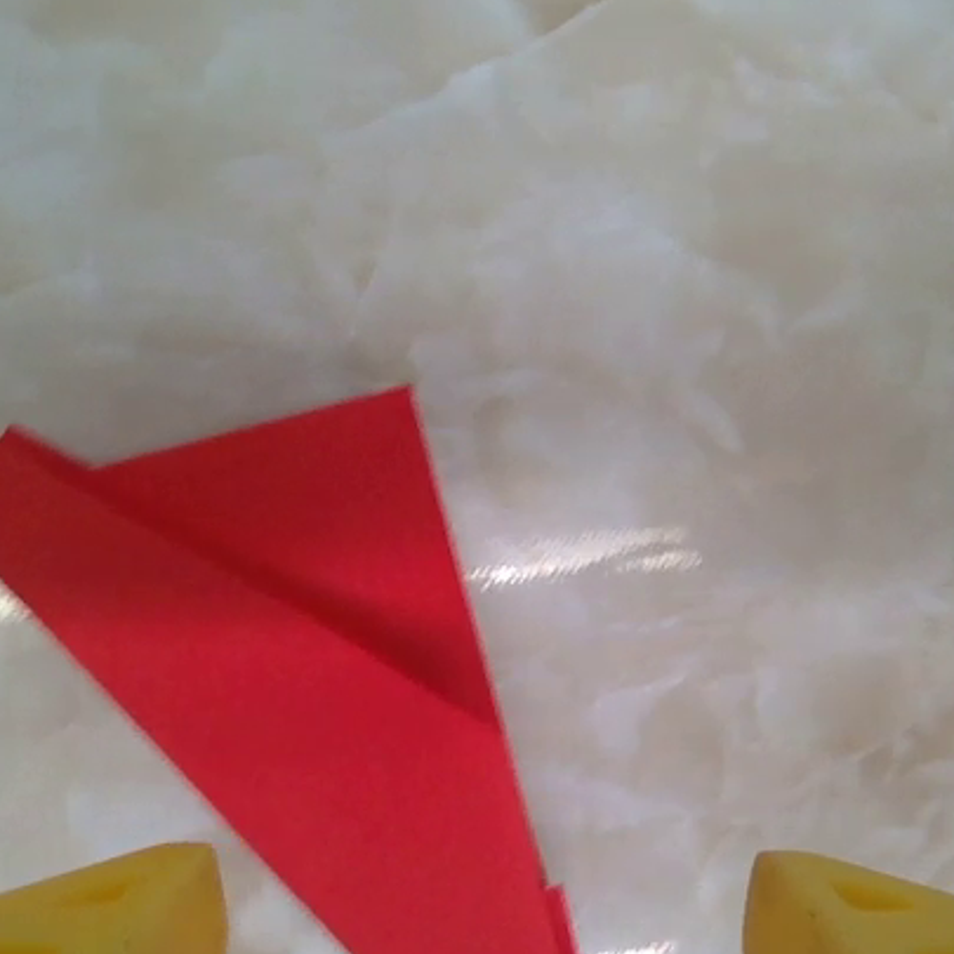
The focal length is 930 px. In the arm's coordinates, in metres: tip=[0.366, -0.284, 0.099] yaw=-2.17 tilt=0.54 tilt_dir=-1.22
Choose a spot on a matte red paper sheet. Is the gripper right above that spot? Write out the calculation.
Matte red paper sheet: pixel (255, 587)
Where the gripper would land: (338, 728)
Offset right in the picture ≈ -0.014 m
Offset up in the picture ≈ 0.026 m
Picture right, in the arm's axes = (cos(yaw), sin(yaw)) = (cos(-2.17), sin(-2.17)) = (-0.564, -0.826)
Picture up, in the arm's axes = (-sin(yaw), cos(yaw)) = (0.826, -0.564)
Move = offset right × picture right + offset up × picture up = -0.014 × (-0.564, -0.826) + 0.026 × (0.826, -0.564) = (0.029, -0.003) m
New position = tip + move = (0.366, -0.284) + (0.029, -0.003) = (0.395, -0.287) m
Length of the move = √(0.029² + (-0.003)²) = 0.029 m
Lined up (within 0.02 m)? 0.029 ≥ 0.02, so no
